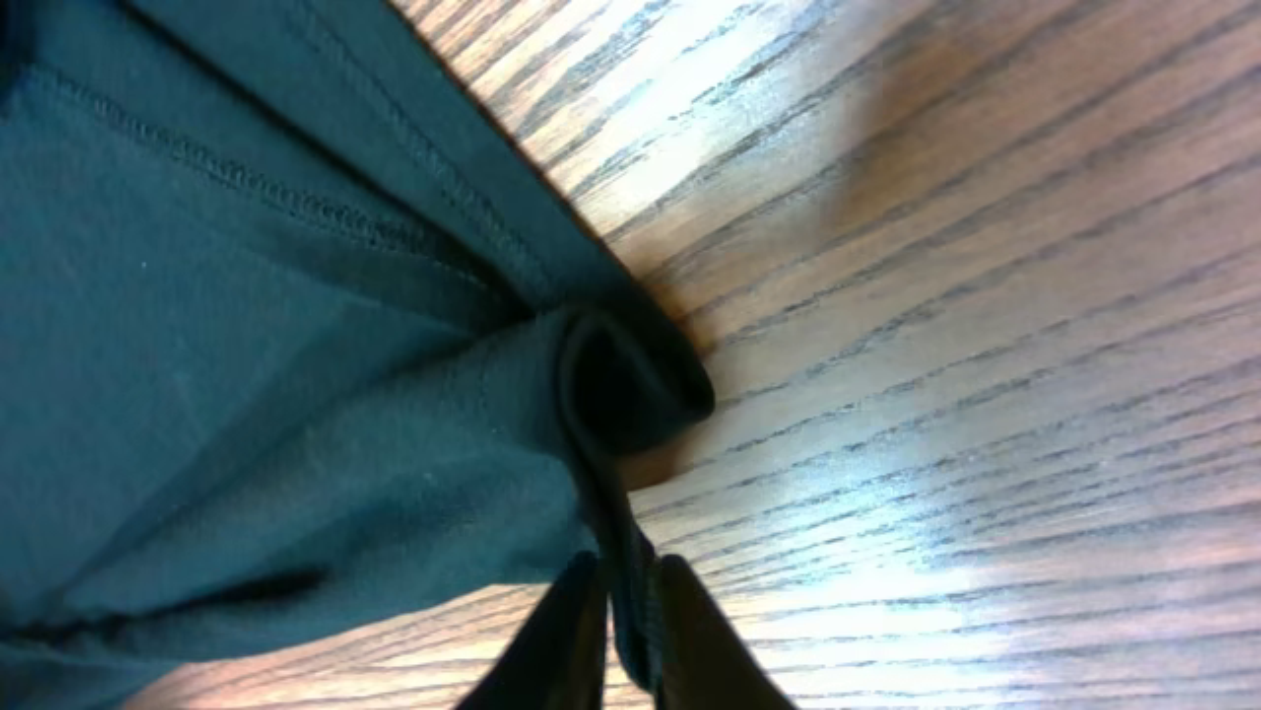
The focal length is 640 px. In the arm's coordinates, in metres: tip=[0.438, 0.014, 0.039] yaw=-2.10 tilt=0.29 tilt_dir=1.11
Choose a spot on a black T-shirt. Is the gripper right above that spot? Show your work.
Black T-shirt: at (611, 395)
Spot straight below the gripper: (683, 437)
Offset right in the image ~ -0.014 m
Offset up in the image ~ 0.009 m
Image right, in the arm's axes = (cos(yaw), sin(yaw)) = (cos(-2.10), sin(-2.10)) = (-0.505, -0.863)
Image up, in the arm's axes = (-sin(yaw), cos(yaw)) = (0.863, -0.505)
Move = offset right * image right + offset up * image up = -0.014 * (-0.505, -0.863) + 0.009 * (0.863, -0.505) = (0.015, 0.008) m
Target = tip + move = (0.438, 0.014) + (0.015, 0.008) = (0.453, 0.022) m
Length of the move = sqrt(0.015**2 + 0.008**2) = 0.017 m
Lined up (within 0.02 m)? 0.017 < 0.02, so yes
